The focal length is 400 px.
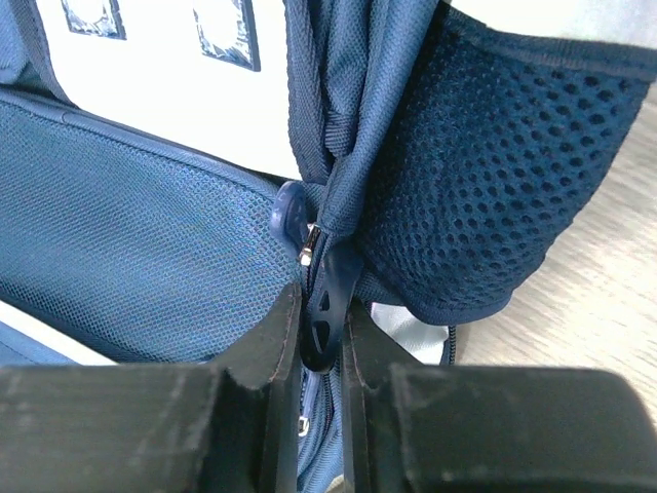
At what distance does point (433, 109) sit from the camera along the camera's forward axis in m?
0.10

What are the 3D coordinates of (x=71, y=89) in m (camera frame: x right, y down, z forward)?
(-0.099, -0.060, 0.152)

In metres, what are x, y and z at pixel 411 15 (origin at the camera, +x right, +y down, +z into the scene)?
(0.016, -0.046, 0.080)

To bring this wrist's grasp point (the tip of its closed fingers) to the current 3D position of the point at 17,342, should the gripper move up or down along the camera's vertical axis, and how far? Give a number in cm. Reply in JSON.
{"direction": "down", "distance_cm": 3.3}

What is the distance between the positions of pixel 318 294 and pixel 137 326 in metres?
0.10

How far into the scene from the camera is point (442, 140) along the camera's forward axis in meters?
0.10

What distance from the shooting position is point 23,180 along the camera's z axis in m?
0.18

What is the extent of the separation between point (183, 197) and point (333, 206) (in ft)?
0.23

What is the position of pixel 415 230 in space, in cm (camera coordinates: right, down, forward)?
(2.2, -0.4, 10.5)

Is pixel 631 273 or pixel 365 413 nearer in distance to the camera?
pixel 365 413

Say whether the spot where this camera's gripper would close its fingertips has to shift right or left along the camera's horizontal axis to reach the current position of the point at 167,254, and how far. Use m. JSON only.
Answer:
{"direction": "left", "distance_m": 0.061}

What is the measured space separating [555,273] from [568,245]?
1.1cm

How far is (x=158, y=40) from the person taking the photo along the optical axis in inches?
4.75

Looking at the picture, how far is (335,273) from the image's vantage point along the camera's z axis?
111 millimetres

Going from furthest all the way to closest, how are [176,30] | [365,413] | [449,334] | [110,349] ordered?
1. [110,349]
2. [449,334]
3. [176,30]
4. [365,413]

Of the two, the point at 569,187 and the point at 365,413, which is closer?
the point at 365,413

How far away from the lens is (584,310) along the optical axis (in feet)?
0.47

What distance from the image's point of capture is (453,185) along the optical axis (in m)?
0.10

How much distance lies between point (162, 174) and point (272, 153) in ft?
0.16

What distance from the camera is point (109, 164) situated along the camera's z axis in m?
0.16

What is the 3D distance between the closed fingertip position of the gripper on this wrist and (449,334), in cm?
5.1

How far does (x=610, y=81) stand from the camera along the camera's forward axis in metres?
0.07

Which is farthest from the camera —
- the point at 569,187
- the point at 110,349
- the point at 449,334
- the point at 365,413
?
the point at 110,349

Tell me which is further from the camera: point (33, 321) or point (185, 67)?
point (33, 321)

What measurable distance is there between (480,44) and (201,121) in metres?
0.09

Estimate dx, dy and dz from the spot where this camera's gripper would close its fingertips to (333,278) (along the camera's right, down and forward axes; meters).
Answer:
(0.004, -0.009, -0.038)

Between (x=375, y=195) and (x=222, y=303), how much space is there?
78mm
